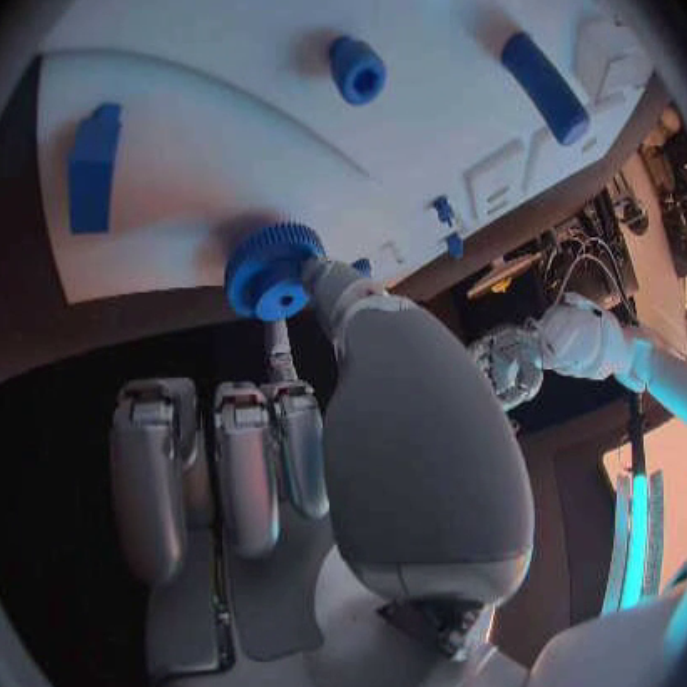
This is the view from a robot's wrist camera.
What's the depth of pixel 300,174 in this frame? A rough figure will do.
about 10 centimeters
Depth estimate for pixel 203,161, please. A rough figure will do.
about 7 centimeters
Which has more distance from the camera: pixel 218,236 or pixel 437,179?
pixel 437,179
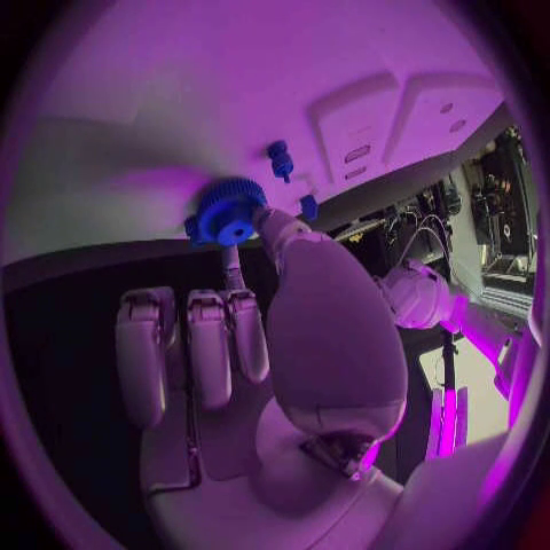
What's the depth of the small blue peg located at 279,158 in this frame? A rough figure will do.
about 9 centimeters
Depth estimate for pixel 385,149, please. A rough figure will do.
about 10 centimeters
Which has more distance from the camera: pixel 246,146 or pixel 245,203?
pixel 245,203
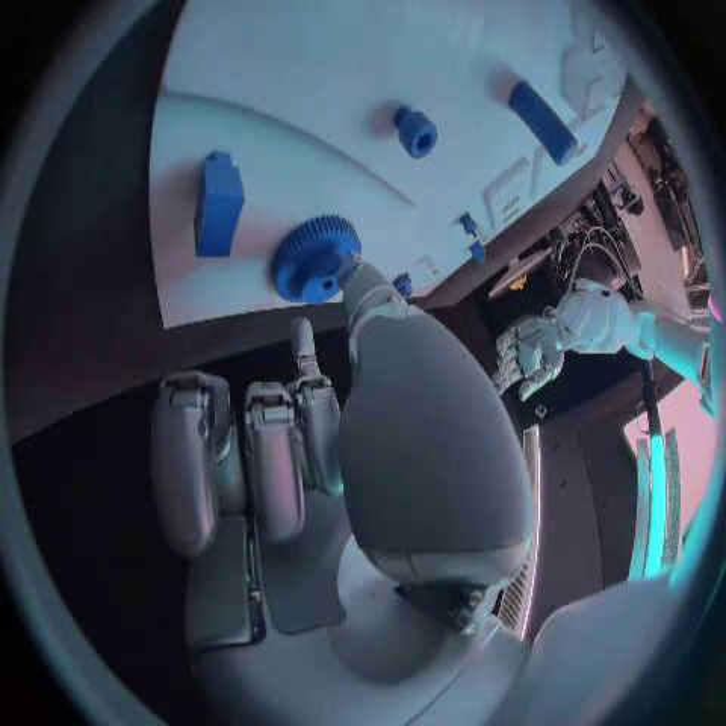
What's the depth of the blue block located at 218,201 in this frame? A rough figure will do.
about 4 centimeters
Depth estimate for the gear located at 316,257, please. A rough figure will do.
about 11 centimeters
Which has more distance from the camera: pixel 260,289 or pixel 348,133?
pixel 260,289
